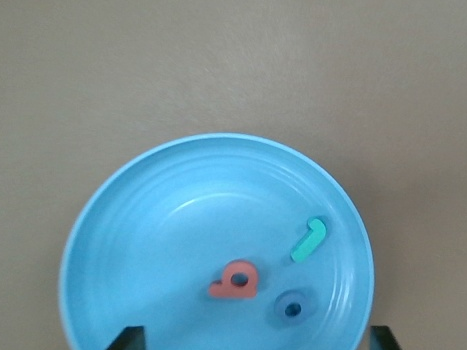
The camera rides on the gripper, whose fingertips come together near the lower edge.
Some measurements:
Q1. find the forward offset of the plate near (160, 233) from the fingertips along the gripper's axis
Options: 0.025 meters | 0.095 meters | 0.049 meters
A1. 0.095 meters

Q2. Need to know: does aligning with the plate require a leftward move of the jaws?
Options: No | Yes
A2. Yes

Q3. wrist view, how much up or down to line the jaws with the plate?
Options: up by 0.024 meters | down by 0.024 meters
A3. up by 0.024 meters

